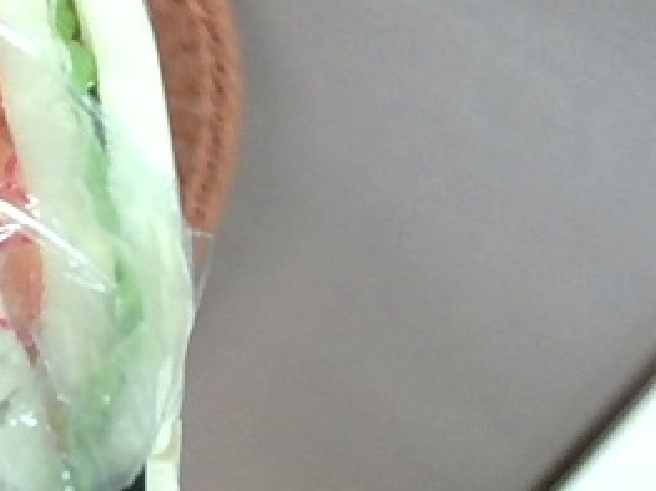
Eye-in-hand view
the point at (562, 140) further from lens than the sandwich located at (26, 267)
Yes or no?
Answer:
Yes.
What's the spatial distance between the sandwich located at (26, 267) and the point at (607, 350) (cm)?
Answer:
Estimated: 43.5 centimetres.
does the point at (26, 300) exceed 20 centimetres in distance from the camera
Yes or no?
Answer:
No.
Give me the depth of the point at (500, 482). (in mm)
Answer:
About 540 millimetres from the camera.
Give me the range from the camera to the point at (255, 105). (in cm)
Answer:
Roughly 45.8 centimetres from the viewpoint.
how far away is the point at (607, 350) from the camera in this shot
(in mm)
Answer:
Depth: 523 millimetres.
